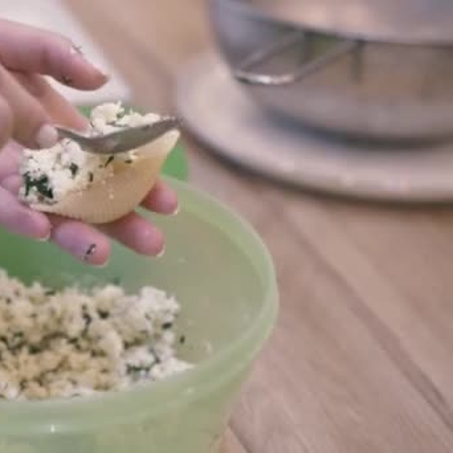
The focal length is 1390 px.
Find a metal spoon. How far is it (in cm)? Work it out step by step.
Location: (121, 137)
Endpoints: (58, 135), (180, 126)
Span in pixels = sqrt((180 - 58)**2 + (135 - 126)**2) = 122 px
Physical span ~ 5.2 cm
Distance from the camera = focal length * physical span / span in pixels = 1390 * 5.2 / 122 = 59.2 cm
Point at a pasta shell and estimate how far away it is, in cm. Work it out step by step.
Location: (117, 187)
Endpoints: (64, 216), (178, 139)
Span in pixels = sqrt((178 - 64)**2 + (216 - 139)**2) = 138 px
Physical span ~ 6.2 cm
Distance from the camera = focal length * physical span / span in pixels = 1390 * 6.2 / 138 = 62.4 cm
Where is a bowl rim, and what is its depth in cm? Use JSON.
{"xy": [23, 411], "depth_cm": 53.5}
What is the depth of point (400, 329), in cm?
72.4
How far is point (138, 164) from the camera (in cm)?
62.1
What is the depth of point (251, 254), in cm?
63.3
